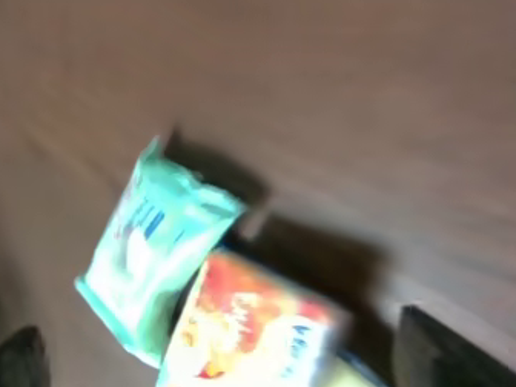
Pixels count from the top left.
<question>if the hand moves 9 inches straight ahead, does it still fall short of the green packet
Write 1 for yes and 0 for no.</question>
<answer>0</answer>
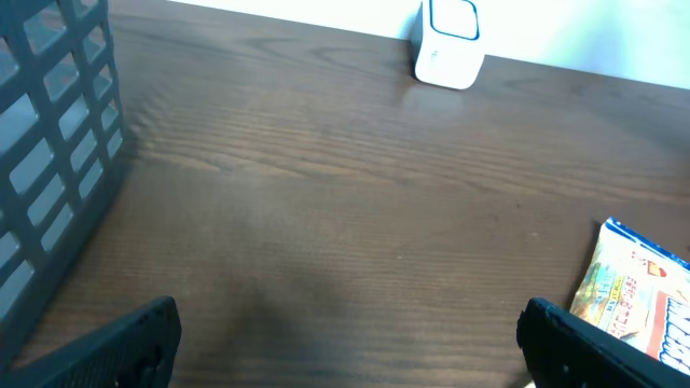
<question>if the hand moves 2.6 inches straight ahead, does it still fall short of the packet
Write 1 for yes and 0 for no.</question>
<answer>1</answer>
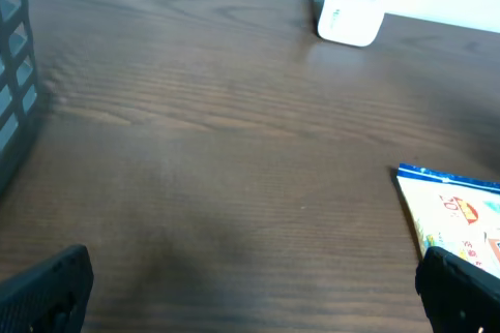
<question>if the hand moves 10 inches straight ahead, does it still fall short of the packet at pixel (x=474, y=215)
Write 1 for yes and 0 for no.</question>
<answer>0</answer>
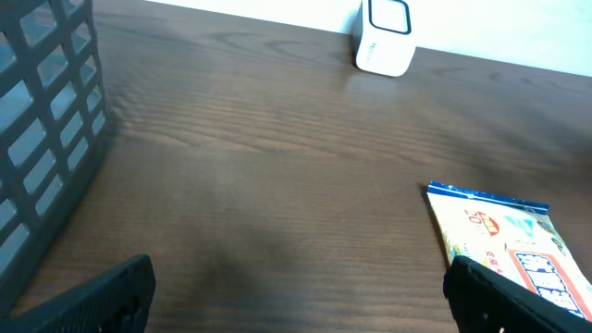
<question>if the hand moves 3 inches straight ahead, does it still fall short of the packet
Write 1 for yes and 0 for no.</question>
<answer>1</answer>
